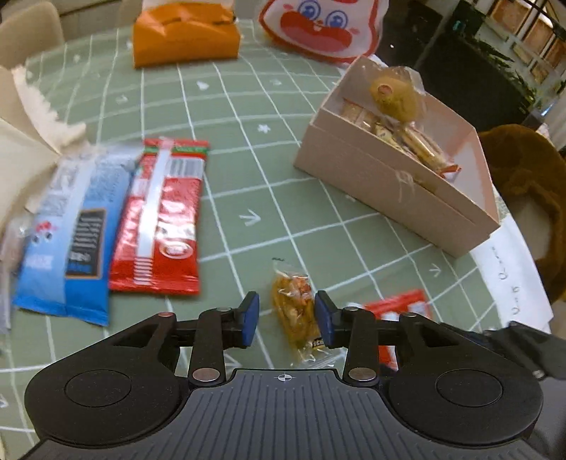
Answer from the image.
camera range to the surface at column 281, row 201 (inches): 8.7
camera range to the surface at column 197, row 132 (inches): 9.3
camera range to the surface at column 154, row 63 (inches): 11.0
camera range to the surface at column 142, row 275 (inches): 6.1
camera range to the surface at column 230, row 130 (inches): 9.7
camera range to the surface at column 323, row 149 (inches): 8.4
depth of the surface at column 423, row 30 (inches): 55.5
